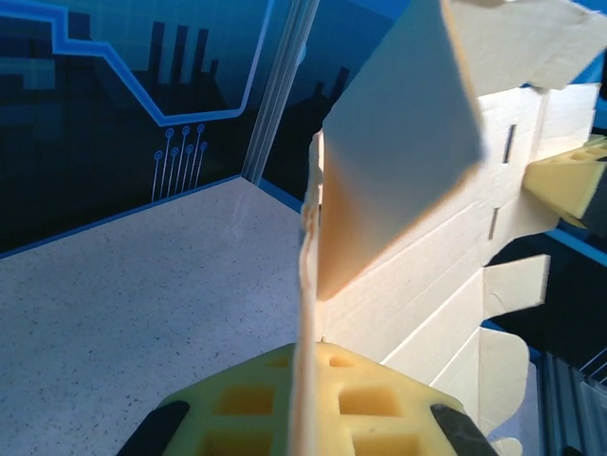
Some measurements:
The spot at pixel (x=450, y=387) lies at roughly 21cm from the camera.
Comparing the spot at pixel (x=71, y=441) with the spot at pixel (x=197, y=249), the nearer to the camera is the spot at pixel (x=71, y=441).
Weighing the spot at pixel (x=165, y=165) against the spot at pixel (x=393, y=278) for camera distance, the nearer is the spot at pixel (x=393, y=278).
